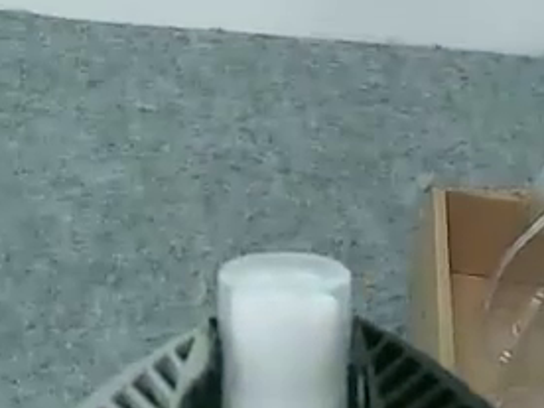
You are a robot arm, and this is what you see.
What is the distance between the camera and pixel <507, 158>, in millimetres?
436mm
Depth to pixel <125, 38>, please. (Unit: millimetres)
470mm
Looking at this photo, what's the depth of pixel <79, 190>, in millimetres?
403mm
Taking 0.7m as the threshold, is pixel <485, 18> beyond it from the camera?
no
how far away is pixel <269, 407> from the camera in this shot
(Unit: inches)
5.0in
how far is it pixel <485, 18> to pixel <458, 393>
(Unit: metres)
0.418m
